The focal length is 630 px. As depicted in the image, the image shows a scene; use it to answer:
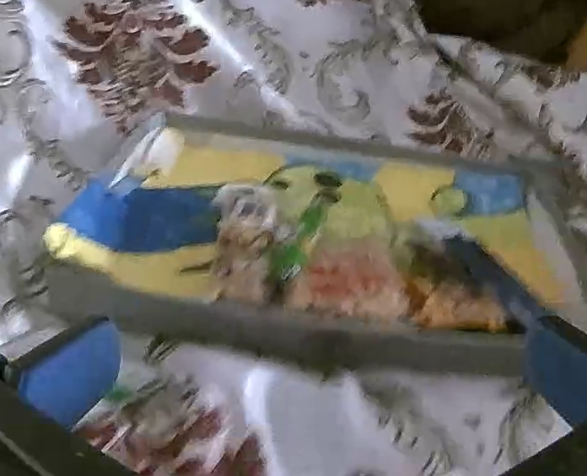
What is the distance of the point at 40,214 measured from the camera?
16.98 inches

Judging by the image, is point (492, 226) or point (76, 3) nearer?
point (492, 226)

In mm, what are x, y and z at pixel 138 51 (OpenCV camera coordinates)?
(-152, -178, 581)

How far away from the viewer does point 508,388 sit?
1.167ft

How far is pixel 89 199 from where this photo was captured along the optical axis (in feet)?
1.37

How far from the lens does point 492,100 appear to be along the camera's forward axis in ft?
2.20

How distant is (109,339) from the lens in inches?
5.26

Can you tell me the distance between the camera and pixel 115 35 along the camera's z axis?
0.58 m

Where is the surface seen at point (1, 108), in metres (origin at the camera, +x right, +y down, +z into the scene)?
(-0.260, -0.109, 0.507)

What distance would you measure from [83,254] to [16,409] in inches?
11.81

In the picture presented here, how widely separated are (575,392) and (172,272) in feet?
1.11

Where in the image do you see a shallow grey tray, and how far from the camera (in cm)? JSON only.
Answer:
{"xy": [315, 343], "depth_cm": 35.8}

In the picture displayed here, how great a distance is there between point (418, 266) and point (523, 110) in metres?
0.28

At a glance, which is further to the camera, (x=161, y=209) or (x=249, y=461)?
(x=161, y=209)

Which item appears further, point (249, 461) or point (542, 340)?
point (249, 461)

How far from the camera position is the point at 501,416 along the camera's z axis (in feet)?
1.10

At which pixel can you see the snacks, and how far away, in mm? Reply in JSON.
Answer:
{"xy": [341, 270], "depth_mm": 399}

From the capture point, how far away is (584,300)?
1.343 ft

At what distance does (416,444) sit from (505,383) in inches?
3.11
